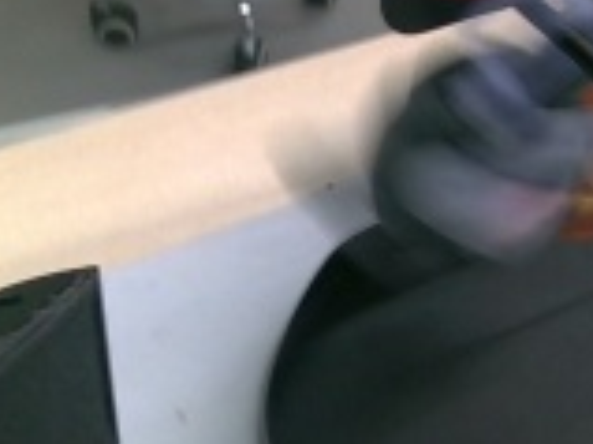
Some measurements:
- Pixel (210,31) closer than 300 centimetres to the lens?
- yes
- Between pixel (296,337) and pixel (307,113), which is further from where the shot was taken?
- pixel (307,113)
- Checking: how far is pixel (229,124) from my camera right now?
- about 39.5 centimetres
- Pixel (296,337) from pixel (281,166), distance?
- about 11.2 centimetres
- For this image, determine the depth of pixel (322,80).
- about 41.9 centimetres
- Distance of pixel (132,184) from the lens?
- about 36.7 centimetres
